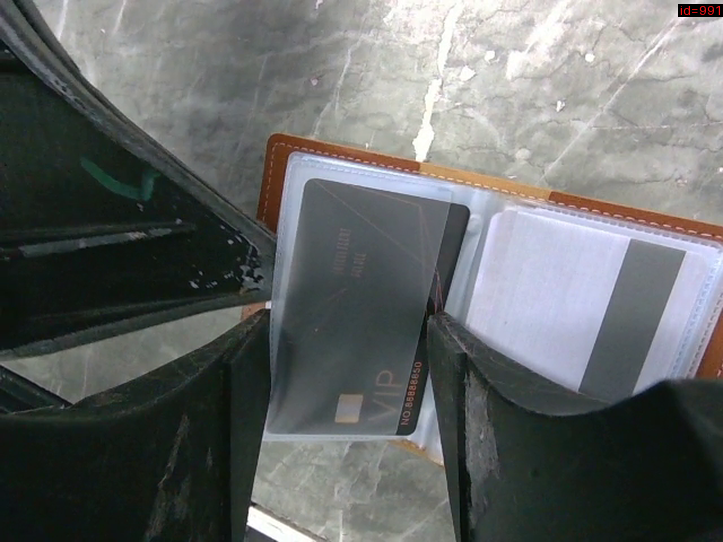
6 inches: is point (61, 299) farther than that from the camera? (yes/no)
no
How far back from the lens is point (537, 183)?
~5.5 inches
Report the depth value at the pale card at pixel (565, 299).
~5.1 inches
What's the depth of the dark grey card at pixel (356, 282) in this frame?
~5.5 inches
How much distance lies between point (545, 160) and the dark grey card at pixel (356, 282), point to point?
~2.8 inches
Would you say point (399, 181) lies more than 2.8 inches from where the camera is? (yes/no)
yes
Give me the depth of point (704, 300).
~4.8 inches
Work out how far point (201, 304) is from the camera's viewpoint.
~4.8 inches
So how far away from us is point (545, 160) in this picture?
~5.4 inches
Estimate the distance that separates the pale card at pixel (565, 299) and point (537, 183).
~1.5 inches
